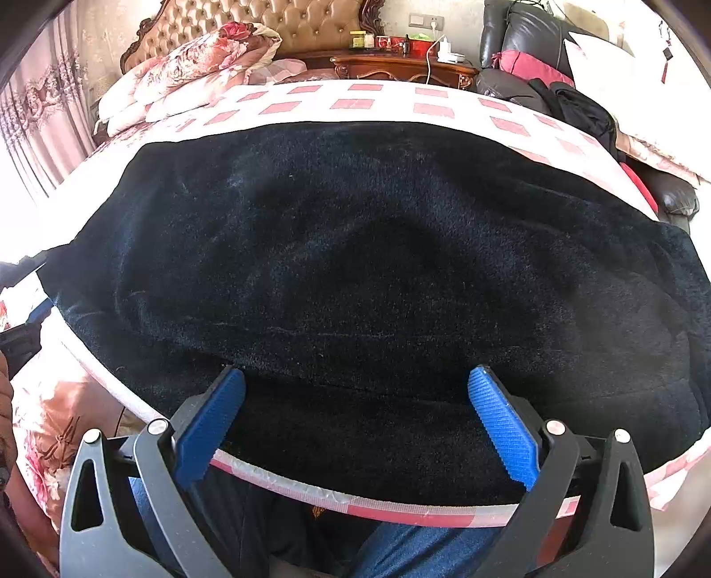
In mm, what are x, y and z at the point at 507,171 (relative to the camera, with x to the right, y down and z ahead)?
(121, -101, 185)

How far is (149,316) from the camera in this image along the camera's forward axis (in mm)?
142

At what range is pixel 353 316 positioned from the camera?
5.22 inches

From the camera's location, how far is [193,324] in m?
0.14

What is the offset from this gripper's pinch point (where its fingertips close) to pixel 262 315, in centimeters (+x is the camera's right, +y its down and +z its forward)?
(-5.1, -2.6, 0.9)

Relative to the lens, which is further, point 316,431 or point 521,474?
point 316,431

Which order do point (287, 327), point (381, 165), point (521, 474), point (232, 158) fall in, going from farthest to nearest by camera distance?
point (232, 158) → point (381, 165) → point (287, 327) → point (521, 474)

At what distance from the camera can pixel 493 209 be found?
0.16m

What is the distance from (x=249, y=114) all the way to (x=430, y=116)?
0.905 feet

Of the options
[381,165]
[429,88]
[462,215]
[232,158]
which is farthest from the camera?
[429,88]

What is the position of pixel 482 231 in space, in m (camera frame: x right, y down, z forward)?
(0.074, -0.038, 0.149)

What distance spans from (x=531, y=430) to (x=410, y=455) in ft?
0.17

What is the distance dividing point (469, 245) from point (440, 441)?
10.6cm

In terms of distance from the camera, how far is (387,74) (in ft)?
2.69

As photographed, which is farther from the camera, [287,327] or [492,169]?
[492,169]

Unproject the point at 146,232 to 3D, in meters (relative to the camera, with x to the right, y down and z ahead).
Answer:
(-0.194, -0.058, 0.191)

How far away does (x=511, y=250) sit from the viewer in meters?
0.14

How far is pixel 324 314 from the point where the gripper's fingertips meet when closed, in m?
0.03

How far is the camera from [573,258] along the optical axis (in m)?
0.14

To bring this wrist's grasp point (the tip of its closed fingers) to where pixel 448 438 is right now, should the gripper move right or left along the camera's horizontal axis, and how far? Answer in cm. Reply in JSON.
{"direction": "right", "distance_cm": 3.6}

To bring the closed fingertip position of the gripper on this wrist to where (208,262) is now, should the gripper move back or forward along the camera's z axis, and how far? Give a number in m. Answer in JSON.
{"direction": "forward", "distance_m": 0.034}

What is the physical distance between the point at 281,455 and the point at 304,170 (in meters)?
0.19

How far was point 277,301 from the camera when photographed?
0.462 feet

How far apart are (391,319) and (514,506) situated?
0.11 metres

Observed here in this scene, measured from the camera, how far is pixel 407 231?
158mm

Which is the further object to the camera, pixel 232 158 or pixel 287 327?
pixel 232 158

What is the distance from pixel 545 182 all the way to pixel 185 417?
274mm
